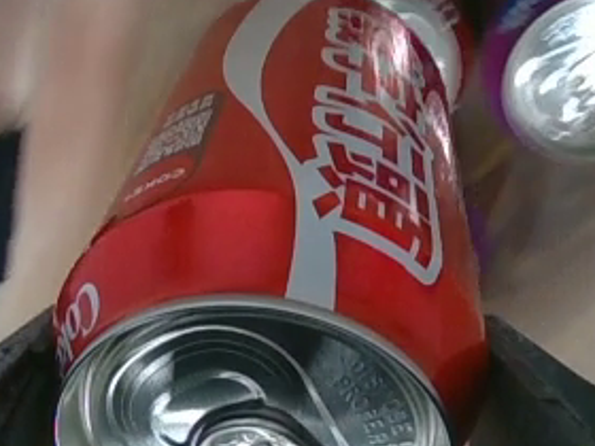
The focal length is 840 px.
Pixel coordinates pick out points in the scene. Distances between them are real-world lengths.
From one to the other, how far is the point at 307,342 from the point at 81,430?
0.035 meters

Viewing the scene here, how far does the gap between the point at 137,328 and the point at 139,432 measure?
19mm

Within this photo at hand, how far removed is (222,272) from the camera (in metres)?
0.105

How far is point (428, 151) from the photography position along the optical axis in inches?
5.69

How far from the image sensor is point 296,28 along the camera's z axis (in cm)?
16.3

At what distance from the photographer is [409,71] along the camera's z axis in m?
0.168

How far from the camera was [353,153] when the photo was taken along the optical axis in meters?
0.126

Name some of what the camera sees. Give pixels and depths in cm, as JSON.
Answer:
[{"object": "red cola can", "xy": [304, 185], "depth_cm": 11.7}]

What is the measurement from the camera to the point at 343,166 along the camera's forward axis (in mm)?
123

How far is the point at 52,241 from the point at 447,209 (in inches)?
3.59

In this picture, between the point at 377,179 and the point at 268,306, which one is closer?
the point at 268,306

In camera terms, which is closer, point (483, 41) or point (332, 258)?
point (332, 258)

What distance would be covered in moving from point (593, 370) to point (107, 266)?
0.558ft

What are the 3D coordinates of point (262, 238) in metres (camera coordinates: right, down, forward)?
(-0.005, 0.002, 0.108)

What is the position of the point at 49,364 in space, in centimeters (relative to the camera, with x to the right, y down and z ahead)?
(-3.6, 2.1, 12.3)

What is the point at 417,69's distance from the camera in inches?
6.94

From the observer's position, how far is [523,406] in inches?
4.55
